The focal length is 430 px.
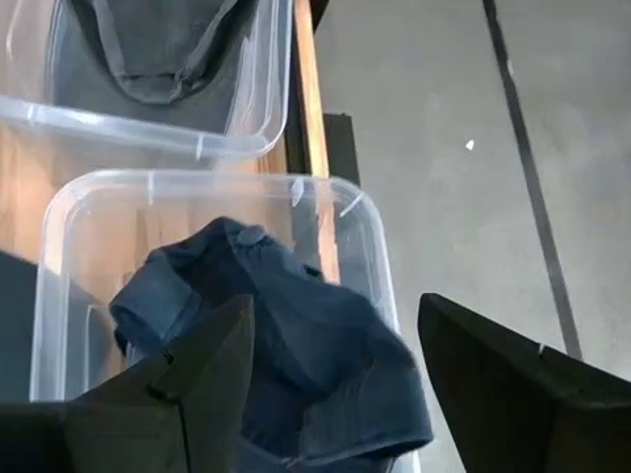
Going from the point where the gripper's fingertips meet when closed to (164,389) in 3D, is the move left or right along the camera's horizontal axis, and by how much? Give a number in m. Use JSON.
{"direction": "left", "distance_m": 0.029}

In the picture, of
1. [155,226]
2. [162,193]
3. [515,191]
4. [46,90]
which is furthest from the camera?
[515,191]

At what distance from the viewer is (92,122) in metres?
0.229

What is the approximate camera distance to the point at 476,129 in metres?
1.741

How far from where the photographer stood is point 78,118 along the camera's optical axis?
227 mm

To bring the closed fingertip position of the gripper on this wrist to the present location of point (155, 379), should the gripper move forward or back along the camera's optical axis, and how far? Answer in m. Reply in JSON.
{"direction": "back", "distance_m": 0.047}

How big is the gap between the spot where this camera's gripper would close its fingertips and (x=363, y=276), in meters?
0.154

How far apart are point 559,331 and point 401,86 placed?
1.092 meters

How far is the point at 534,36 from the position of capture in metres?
2.086

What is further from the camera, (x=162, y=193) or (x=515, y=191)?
(x=515, y=191)

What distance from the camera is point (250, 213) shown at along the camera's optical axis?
0.271 metres

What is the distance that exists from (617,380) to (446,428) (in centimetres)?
139.5

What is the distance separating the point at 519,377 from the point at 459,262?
1509 millimetres

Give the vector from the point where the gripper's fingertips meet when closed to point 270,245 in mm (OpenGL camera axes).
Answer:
(-33, 14, -131)

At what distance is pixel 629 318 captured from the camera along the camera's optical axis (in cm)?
170.2

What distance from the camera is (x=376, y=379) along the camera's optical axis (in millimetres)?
194

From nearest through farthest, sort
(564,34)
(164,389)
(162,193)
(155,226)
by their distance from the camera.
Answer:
(164,389)
(162,193)
(155,226)
(564,34)

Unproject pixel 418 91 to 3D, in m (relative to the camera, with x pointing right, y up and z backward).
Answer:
(0.408, 0.577, -1.696)

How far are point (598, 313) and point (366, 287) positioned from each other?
1771 millimetres

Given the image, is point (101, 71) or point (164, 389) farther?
point (101, 71)

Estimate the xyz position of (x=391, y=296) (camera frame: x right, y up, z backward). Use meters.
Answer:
(0.045, -0.036, -0.256)

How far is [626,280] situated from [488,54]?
1.127 meters

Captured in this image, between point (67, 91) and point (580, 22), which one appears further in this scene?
point (580, 22)

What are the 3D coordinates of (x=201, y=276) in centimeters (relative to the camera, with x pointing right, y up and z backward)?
(-7.1, -2.5, -26.0)

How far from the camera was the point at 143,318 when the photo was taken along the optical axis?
226mm

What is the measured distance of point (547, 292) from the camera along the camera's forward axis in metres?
1.599

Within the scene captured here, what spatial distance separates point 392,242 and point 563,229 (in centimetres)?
80.2
